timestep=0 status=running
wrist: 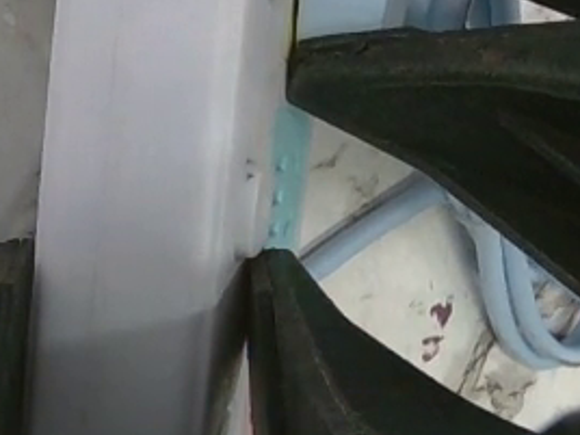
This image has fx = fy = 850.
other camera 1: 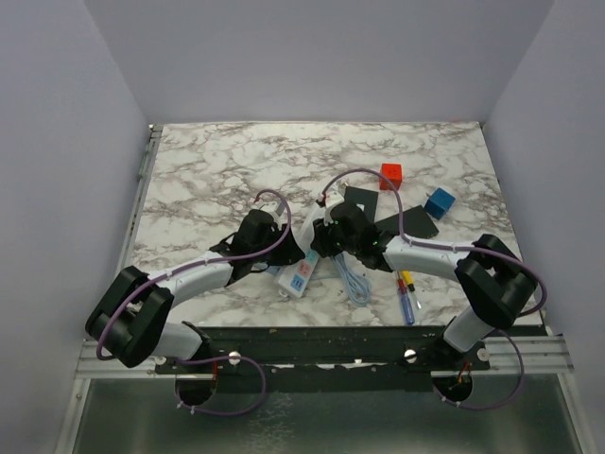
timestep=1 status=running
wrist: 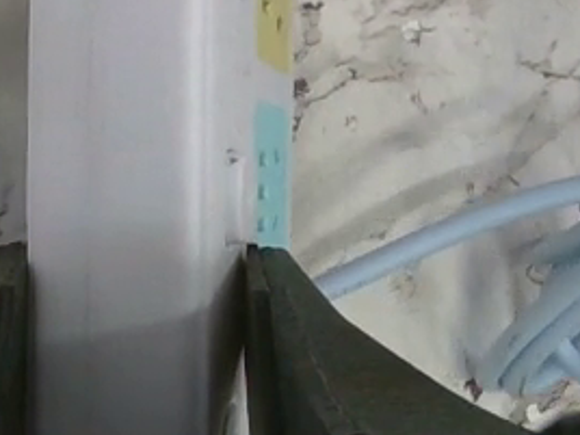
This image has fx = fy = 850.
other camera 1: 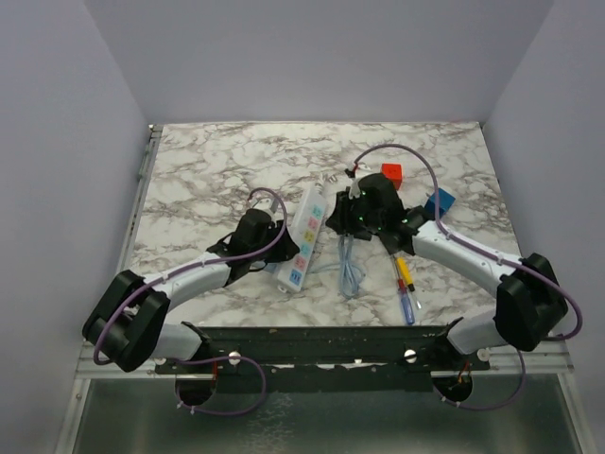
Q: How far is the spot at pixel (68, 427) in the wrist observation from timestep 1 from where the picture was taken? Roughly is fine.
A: 13 centimeters
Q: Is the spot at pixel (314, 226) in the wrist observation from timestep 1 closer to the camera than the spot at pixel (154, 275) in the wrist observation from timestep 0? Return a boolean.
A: false
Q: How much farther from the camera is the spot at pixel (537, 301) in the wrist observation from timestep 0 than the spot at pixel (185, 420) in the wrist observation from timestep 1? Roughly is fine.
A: 17 centimeters
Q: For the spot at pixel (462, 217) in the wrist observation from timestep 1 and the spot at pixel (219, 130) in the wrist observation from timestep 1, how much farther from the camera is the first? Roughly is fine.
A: 12 centimeters
